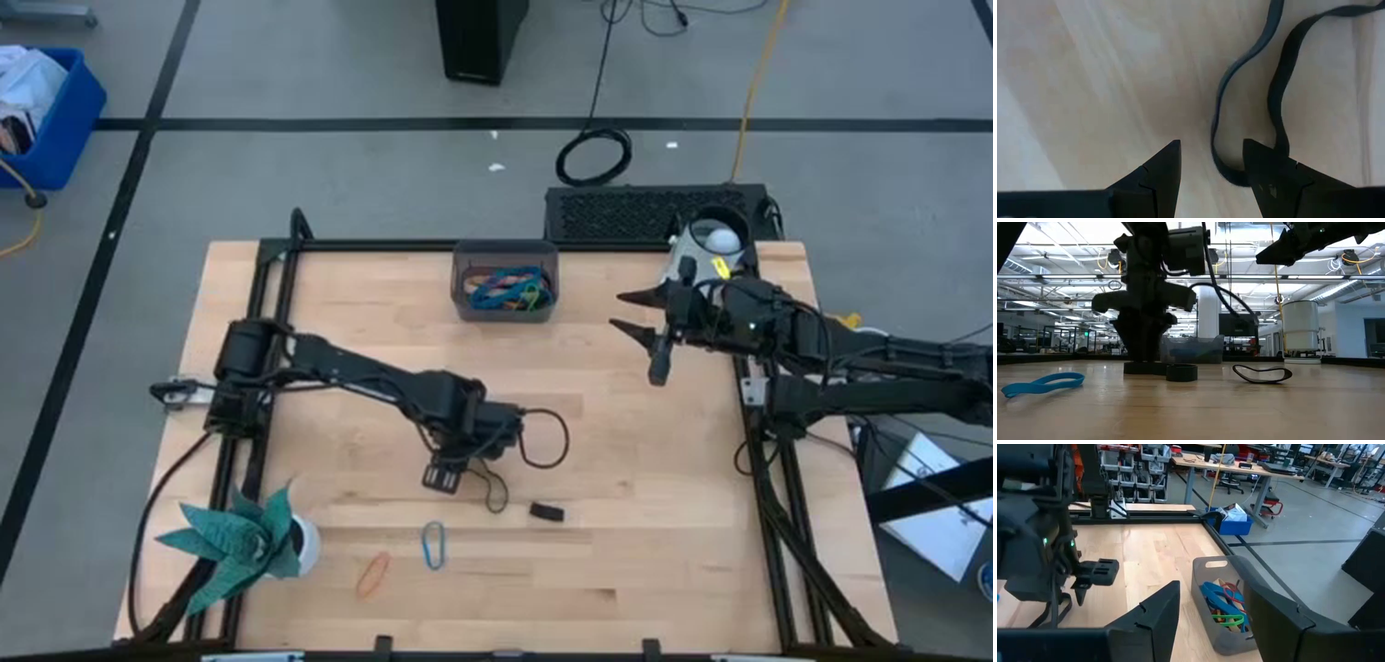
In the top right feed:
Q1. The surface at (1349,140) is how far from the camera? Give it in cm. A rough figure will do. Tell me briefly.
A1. That's 12 centimeters.

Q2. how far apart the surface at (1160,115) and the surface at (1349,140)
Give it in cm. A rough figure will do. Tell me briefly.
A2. Roughly 11 centimeters in a straight line.

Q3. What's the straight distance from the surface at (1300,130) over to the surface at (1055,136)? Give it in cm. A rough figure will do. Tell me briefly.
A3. roughly 15 centimeters

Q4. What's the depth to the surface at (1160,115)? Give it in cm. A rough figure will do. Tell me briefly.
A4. I'd estimate 12 centimeters.

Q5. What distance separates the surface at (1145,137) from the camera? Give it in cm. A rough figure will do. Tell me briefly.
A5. The surface at (1145,137) sits about 12 centimeters away.

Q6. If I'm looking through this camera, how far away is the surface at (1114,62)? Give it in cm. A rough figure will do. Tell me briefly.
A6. It's about 11 centimeters away.

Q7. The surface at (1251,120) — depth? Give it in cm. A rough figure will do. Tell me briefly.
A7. Roughly 12 centimeters.

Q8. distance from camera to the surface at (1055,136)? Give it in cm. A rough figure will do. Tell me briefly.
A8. Its depth is about 12 centimeters.

